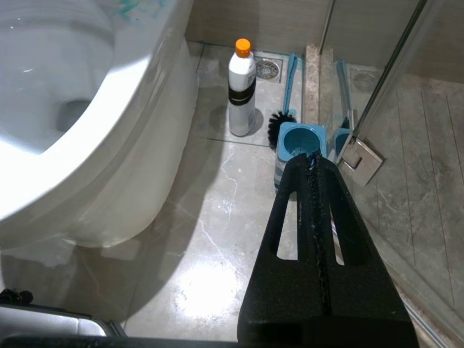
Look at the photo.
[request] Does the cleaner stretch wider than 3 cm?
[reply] yes
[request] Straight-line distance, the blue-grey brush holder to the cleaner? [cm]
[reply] 18.3
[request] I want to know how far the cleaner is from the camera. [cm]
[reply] 72.4
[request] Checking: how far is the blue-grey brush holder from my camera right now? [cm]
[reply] 73.1
